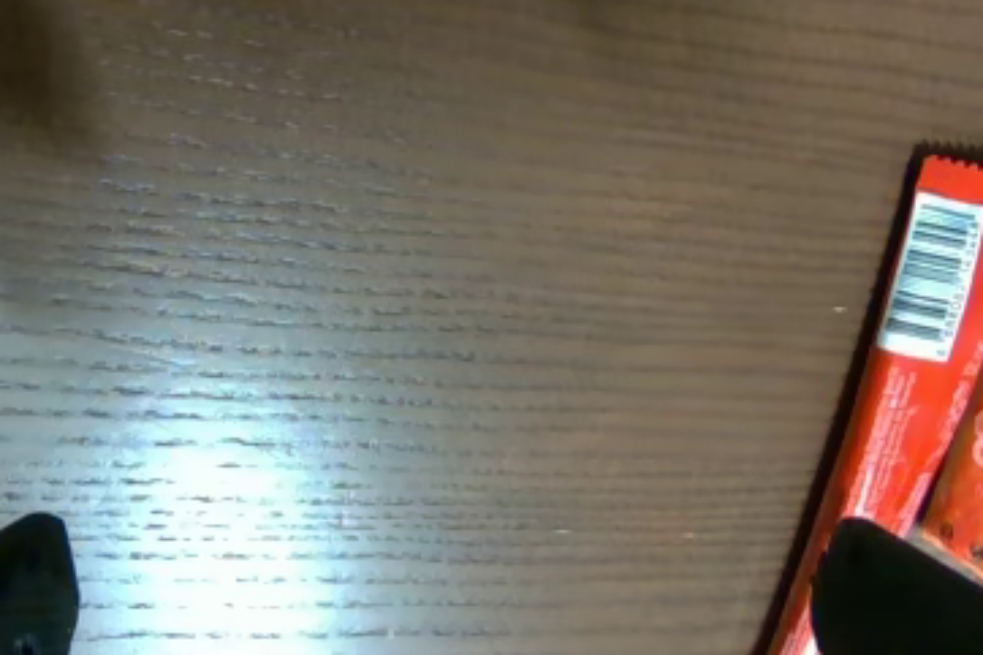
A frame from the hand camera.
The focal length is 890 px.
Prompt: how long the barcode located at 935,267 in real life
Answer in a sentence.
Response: It comes to about 1.3 inches.

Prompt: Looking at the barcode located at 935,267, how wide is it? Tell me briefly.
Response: Something like 0.6 inches.

